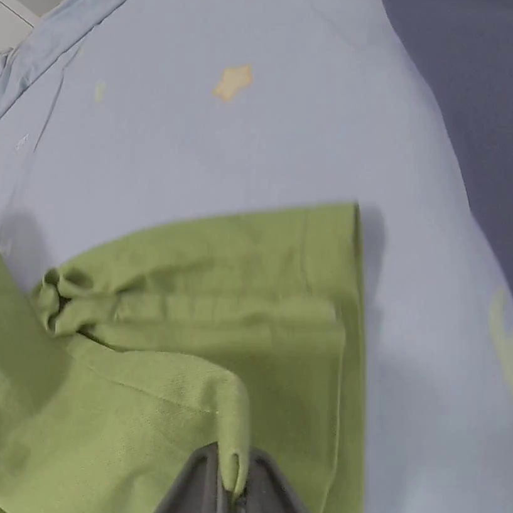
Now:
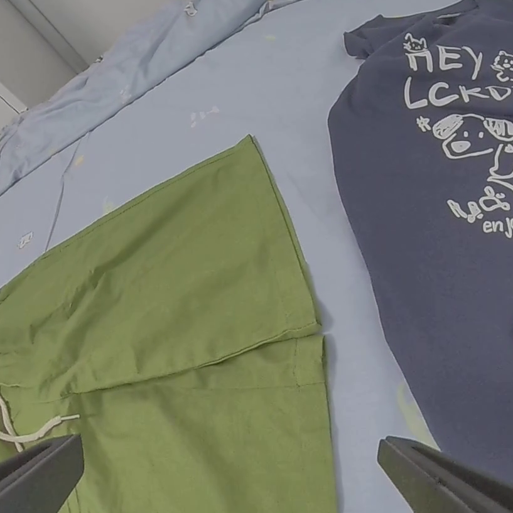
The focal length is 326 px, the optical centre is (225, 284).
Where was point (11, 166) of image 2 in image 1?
[19, 75]
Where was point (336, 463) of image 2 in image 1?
[368, 425]
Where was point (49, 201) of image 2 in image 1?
[48, 99]
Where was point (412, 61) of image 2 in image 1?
out of view
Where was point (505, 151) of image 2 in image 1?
out of view
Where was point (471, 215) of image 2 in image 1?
out of view
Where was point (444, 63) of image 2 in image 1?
out of view
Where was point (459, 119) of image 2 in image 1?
out of view
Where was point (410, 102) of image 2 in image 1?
out of view
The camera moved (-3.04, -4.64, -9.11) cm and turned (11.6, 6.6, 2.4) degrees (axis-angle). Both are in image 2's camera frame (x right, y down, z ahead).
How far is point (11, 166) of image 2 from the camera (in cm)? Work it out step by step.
Match in image 1: (19, 75)
Lens distortion: too large to triangulate
Depth ≈ 77.7 cm
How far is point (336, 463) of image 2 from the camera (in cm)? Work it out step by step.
Match in image 1: (368, 425)
Lens distortion: too large to triangulate
Depth ≈ 19.1 cm
